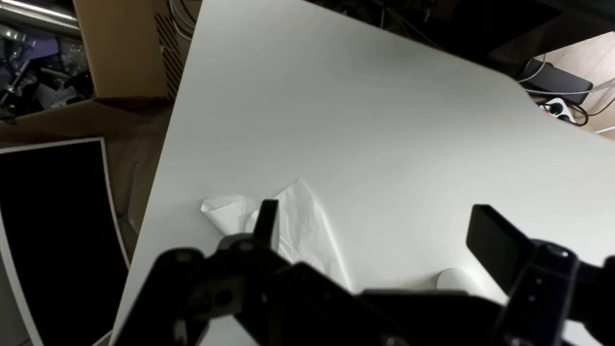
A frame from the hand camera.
Could you estimate how far the point at (288, 81) is from the camera?
Its depth is about 555 millimeters.
Please report the distance between the lens and the point at (292, 117).
It's about 564 millimeters away.
Compute the depth of the point at (512, 163) in camera coordinates.
About 508 millimeters.
